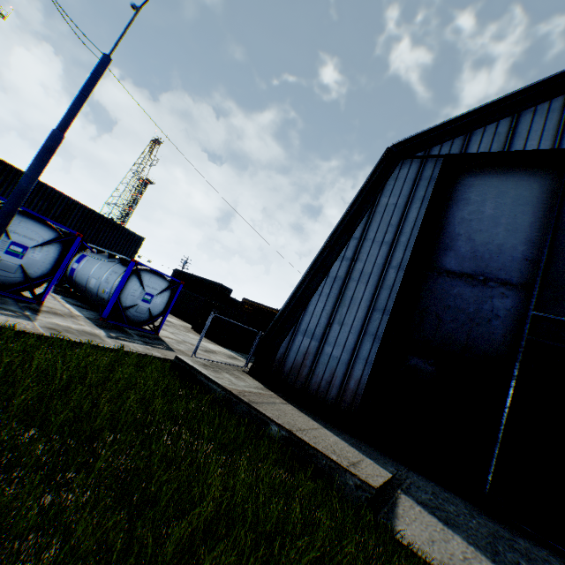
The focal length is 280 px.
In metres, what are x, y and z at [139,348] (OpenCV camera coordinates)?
(-5.24, 2.40, 10.31)

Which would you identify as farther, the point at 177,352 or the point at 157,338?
the point at 157,338

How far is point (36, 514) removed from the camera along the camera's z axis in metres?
2.77

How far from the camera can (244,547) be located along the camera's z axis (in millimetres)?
2982

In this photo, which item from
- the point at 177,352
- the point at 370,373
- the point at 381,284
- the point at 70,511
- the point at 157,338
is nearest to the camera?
the point at 70,511

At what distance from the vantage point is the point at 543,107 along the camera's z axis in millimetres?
9680

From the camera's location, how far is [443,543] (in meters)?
5.05

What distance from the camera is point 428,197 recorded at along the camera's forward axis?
416 inches

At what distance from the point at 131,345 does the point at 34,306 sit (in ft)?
11.7

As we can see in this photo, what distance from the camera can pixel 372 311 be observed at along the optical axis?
33.0 ft

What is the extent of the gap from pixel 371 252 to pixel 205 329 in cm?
765

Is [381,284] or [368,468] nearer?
[368,468]

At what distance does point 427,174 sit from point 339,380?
848 cm

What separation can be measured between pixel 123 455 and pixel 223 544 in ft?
6.67

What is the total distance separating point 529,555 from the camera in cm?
532

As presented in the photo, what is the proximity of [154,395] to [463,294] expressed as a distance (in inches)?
374

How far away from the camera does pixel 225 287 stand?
41219 millimetres

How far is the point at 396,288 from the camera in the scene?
9.93 meters

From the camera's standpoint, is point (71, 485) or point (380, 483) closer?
point (71, 485)

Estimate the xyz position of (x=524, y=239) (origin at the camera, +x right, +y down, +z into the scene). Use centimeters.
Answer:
(767, -136, 895)

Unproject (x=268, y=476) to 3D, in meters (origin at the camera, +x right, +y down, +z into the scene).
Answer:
(-0.23, 3.28, 4.79)

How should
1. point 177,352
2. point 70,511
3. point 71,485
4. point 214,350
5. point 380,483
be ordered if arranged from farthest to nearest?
point 214,350 → point 177,352 → point 380,483 → point 71,485 → point 70,511

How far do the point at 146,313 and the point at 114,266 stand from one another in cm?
289
